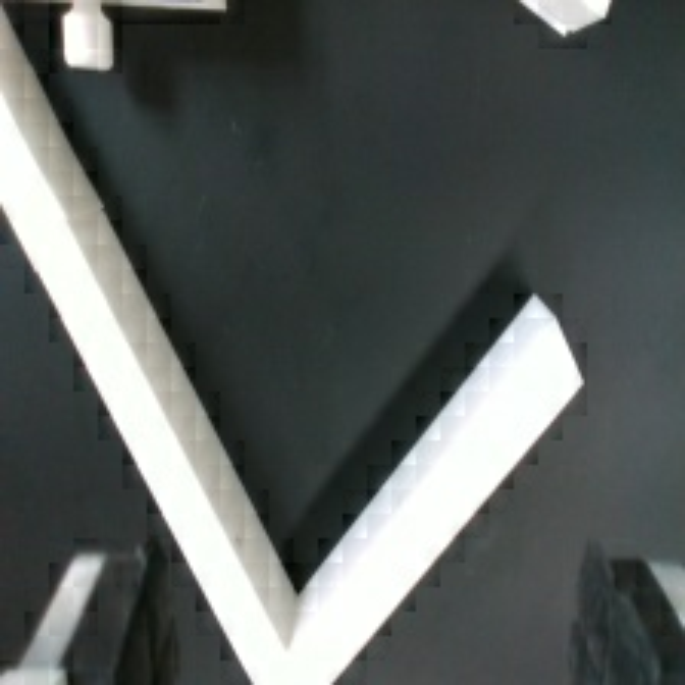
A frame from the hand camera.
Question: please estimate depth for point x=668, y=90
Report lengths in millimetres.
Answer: The camera is 215 mm from point x=668, y=90.

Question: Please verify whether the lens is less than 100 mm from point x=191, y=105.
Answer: no

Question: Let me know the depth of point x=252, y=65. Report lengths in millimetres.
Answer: Somewhere near 227 mm.

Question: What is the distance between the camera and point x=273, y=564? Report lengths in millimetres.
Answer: It's roughly 252 mm from the lens.

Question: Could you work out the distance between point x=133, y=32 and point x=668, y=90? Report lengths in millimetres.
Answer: Looks like 244 mm.

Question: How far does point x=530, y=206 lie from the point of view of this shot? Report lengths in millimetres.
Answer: Roughly 225 mm from the viewpoint.

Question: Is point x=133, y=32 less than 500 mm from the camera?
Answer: yes

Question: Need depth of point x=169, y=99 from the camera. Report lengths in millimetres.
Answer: Roughly 231 mm from the viewpoint.

